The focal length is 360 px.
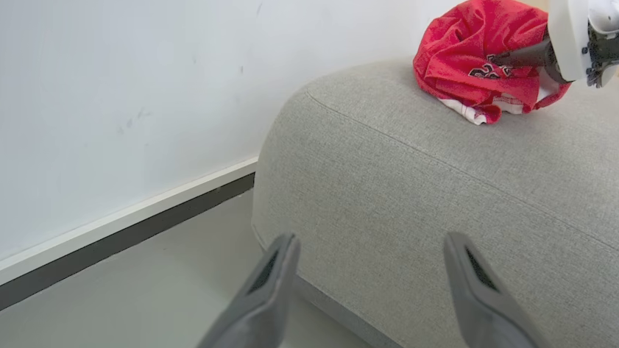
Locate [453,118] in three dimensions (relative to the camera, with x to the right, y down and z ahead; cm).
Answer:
(15.1, -5.9, 36.9)

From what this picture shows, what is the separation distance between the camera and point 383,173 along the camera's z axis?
354 millimetres

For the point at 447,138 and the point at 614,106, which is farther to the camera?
the point at 614,106

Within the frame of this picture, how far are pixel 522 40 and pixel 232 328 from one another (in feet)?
1.336

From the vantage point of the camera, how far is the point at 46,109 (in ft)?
1.442

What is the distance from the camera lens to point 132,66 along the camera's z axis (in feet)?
1.626

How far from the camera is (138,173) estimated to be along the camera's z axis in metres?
0.568

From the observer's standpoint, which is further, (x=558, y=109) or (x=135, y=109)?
(x=135, y=109)

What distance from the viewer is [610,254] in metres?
0.258

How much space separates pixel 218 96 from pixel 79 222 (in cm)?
27.5

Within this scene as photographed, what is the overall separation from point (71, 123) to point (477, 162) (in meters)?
0.463

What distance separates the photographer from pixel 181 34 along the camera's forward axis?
1.735 ft

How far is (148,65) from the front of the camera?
51.2 centimetres

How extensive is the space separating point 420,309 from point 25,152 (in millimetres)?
469

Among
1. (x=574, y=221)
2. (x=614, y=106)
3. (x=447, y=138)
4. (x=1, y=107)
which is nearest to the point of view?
(x=574, y=221)

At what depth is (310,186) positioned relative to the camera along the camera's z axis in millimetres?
403

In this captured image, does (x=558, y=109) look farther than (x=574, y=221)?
Yes

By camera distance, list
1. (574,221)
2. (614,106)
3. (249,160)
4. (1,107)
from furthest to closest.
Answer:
(249,160)
(614,106)
(1,107)
(574,221)

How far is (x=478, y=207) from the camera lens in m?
0.309

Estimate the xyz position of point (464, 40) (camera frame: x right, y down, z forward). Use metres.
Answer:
(0.171, -0.148, 0.391)

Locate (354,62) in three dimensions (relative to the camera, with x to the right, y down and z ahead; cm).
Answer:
(11.1, -26.9, 89.5)

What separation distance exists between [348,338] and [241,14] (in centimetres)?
51.8

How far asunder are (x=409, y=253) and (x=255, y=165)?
471 mm
